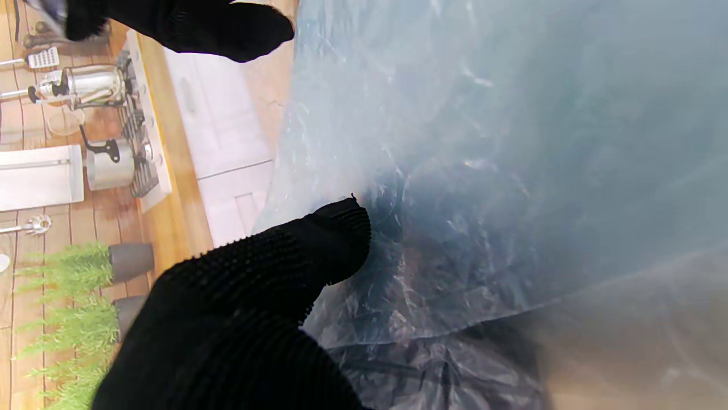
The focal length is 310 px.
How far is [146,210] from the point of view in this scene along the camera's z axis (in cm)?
47.3

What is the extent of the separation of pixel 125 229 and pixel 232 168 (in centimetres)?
18.0

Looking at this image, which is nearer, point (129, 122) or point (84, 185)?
point (84, 185)

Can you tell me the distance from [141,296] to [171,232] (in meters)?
0.10

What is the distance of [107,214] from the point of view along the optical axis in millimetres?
451

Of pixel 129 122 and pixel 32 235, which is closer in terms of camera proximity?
pixel 32 235

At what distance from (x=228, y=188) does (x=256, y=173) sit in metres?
0.05

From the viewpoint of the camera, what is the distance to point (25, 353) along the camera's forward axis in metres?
0.34

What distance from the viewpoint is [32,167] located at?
17.65 inches

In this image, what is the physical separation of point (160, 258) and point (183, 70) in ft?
1.21

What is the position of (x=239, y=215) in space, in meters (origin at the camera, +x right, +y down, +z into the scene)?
(-0.188, 0.000, 0.501)

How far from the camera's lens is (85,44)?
1.774ft

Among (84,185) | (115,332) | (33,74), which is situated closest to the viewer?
(115,332)

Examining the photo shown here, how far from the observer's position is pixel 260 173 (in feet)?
1.77

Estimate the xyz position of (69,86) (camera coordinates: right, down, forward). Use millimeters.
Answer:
(-480, -215, 512)

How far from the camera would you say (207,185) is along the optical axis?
1.687ft

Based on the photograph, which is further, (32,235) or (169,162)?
(169,162)

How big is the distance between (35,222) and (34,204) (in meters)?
0.03

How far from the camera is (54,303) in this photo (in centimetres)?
37.2

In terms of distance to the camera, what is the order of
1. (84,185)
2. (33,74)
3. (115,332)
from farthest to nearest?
(33,74)
(84,185)
(115,332)

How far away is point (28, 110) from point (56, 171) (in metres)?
0.13

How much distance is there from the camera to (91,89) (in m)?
0.52

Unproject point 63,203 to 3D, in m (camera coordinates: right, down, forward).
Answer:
(-0.417, -0.018, 0.438)
